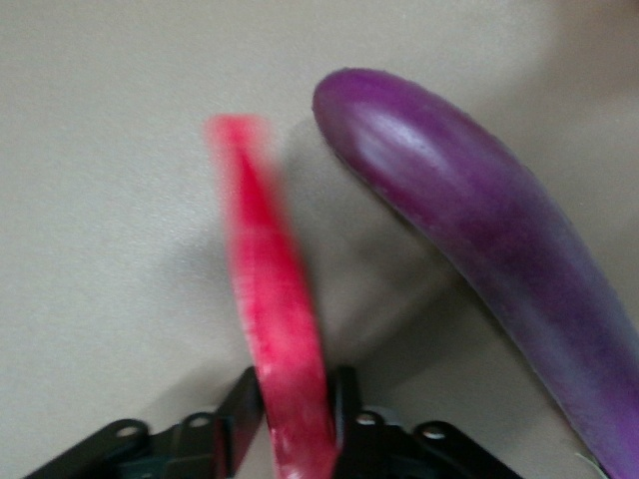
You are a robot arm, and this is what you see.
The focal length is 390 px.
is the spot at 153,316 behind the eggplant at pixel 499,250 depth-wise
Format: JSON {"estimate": true}
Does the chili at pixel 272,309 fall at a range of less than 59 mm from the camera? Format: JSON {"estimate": false}
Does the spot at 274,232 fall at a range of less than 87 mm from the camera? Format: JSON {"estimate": false}
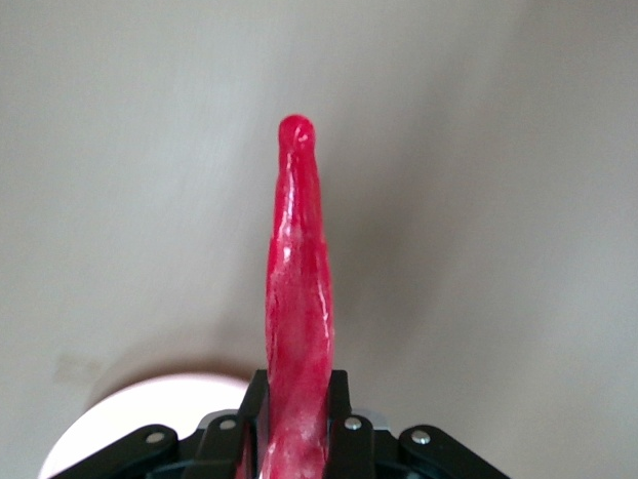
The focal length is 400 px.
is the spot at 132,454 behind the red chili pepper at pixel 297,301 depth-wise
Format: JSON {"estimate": false}
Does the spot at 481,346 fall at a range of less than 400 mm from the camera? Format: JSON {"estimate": true}
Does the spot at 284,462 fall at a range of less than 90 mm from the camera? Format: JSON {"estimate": false}
